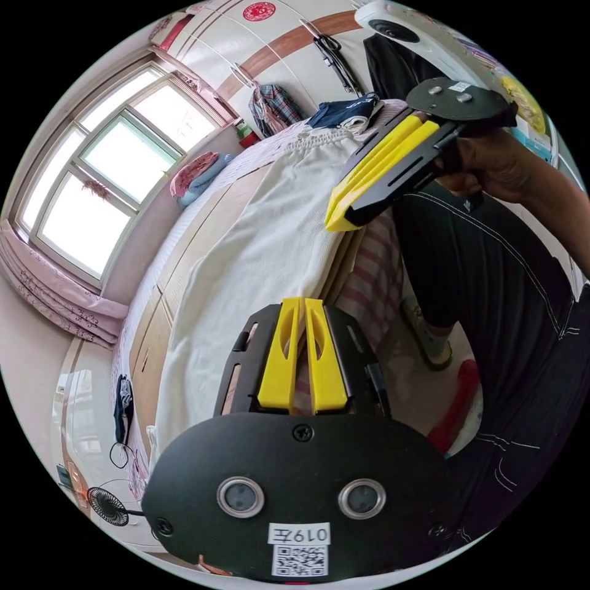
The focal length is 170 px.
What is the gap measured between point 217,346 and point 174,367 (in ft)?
0.682

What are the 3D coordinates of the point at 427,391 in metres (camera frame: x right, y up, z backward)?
(0.763, -0.531, -0.755)

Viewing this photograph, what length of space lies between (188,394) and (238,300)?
0.305 m

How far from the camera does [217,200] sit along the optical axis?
1044 millimetres

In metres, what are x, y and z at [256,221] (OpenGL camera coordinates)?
(-0.126, 0.246, -0.502)

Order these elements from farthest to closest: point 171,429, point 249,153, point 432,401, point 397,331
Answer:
point 249,153, point 397,331, point 432,401, point 171,429

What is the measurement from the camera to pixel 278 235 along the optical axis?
42.7 centimetres

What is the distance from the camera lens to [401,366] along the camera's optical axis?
906 millimetres

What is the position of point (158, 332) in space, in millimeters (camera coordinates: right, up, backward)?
(-701, -162, -701)

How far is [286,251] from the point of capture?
0.390 m

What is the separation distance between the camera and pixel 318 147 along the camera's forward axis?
1.495ft

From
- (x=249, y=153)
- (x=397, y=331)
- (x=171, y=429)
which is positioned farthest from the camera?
(x=249, y=153)

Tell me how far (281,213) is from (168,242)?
6.668 ft

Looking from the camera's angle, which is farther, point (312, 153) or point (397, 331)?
point (397, 331)

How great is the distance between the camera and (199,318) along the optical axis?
1.540 ft

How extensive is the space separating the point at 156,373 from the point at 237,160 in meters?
2.343

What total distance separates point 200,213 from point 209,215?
0.354m

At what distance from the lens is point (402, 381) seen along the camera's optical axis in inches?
33.95

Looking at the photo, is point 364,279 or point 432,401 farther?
point 432,401

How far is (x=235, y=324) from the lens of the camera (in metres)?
0.391

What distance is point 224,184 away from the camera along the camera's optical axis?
1320mm

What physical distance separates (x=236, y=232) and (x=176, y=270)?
63.1 cm
